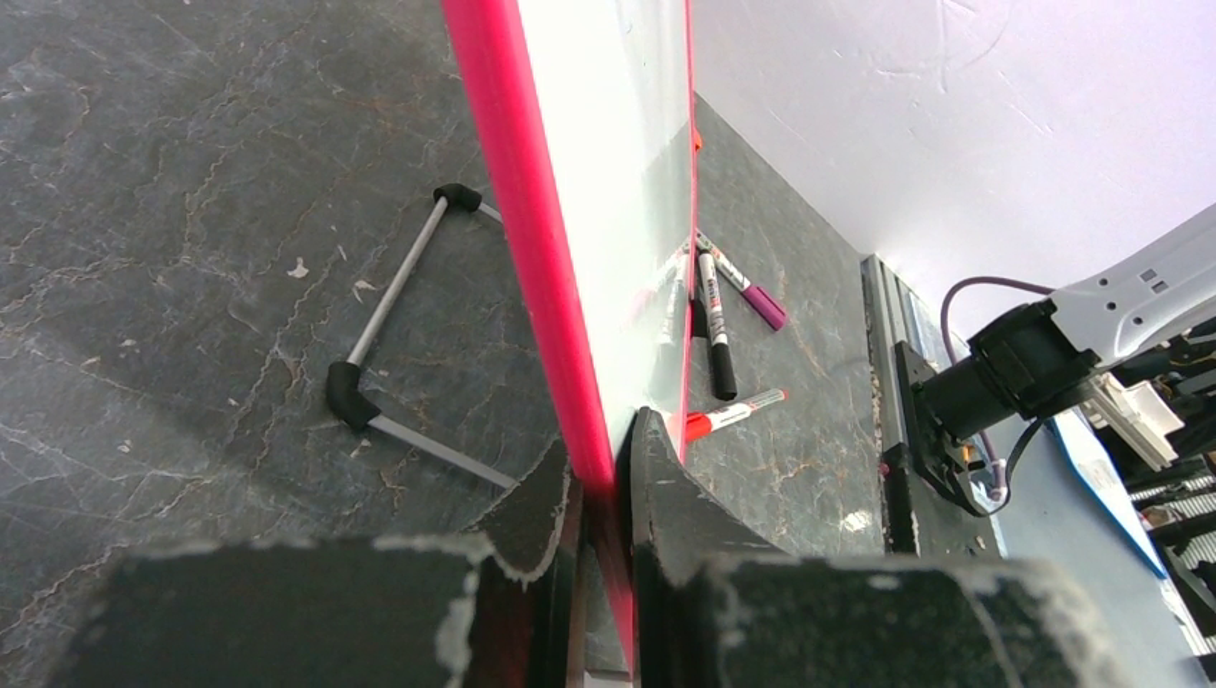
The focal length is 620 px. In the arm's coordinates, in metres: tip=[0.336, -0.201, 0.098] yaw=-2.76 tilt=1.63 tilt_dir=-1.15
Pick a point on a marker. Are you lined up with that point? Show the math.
Marker: at (753, 293)
Going straight down, the gripper lands at: (609, 423)
Gap right in the image ≈ 0.203 m
Gap up in the image ≈ 0.271 m
Image right, in the arm's axes = (cos(yaw), sin(yaw)) = (cos(-2.76), sin(-2.76)) = (-0.928, -0.372)
Image up, in the arm's axes = (-sin(yaw), cos(yaw)) = (0.372, -0.928)
Move = gap right * image right + gap up * image up = 0.203 * (-0.928, -0.372) + 0.271 * (0.372, -0.928) = (-0.088, -0.327) m
Goal = tip + move = (0.336, -0.201) + (-0.088, -0.327) = (0.248, -0.528) m
Length of the move = sqrt((-0.088)^2 + (-0.327)^2) = 0.339 m
Lined up (within 0.02 m)? 0.339 >= 0.02, so no
